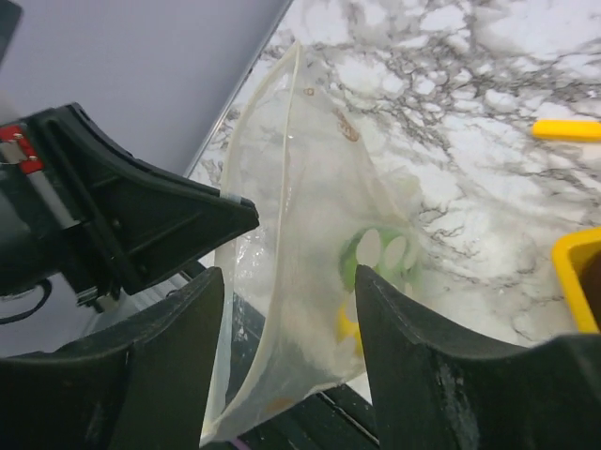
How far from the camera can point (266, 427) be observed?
44.3cm

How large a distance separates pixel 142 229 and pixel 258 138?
8.7cm

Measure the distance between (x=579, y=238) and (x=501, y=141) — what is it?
5.89 inches

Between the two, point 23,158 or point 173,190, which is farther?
point 173,190

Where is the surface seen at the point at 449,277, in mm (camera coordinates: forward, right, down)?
(392, 156, 54)

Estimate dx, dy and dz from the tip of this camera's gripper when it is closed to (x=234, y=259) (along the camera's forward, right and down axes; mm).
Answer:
(91, -39, 1)

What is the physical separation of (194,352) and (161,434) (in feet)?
0.09

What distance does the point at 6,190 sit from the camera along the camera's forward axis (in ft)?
0.51

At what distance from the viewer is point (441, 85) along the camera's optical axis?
0.45m

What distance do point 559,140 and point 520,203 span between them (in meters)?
0.08

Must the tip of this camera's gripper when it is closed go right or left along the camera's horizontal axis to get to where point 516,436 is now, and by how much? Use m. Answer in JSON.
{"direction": "right", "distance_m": 0.031}

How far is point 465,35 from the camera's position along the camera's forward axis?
455 millimetres

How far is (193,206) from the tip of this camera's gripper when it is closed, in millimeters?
90

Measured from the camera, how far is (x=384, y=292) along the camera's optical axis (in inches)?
4.32

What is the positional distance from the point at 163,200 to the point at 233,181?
44 millimetres

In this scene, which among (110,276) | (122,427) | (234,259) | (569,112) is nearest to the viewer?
(122,427)

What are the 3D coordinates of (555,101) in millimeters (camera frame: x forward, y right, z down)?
(388, 269, -134)

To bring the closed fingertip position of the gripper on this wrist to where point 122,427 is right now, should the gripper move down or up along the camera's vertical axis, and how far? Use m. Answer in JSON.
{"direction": "down", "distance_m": 0.017}

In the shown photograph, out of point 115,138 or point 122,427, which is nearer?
point 122,427

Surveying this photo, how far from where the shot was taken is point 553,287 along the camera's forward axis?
0.35 meters

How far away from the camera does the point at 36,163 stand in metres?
0.16

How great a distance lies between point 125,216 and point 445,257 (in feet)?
1.07

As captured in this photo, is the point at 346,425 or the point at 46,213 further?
the point at 346,425

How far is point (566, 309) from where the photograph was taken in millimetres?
339

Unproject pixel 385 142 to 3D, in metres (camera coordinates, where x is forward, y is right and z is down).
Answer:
(0.468, 0.105, -0.108)

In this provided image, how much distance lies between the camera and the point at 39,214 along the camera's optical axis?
163mm

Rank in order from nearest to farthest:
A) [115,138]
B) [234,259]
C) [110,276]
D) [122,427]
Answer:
[122,427] < [110,276] < [234,259] < [115,138]
